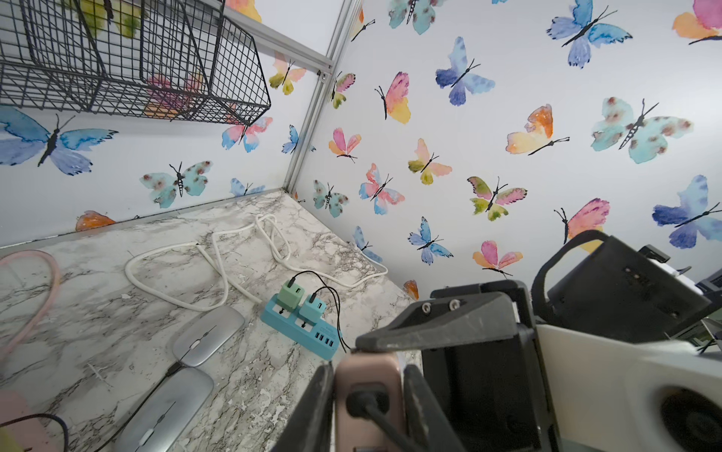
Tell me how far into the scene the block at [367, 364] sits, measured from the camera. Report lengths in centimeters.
About 8.6 cm
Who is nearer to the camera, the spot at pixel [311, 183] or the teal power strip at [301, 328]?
The teal power strip at [301, 328]
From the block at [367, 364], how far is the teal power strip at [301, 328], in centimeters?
About 43.7 cm
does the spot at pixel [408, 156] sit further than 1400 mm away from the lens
No
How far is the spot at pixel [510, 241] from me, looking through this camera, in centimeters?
About 69.3 cm
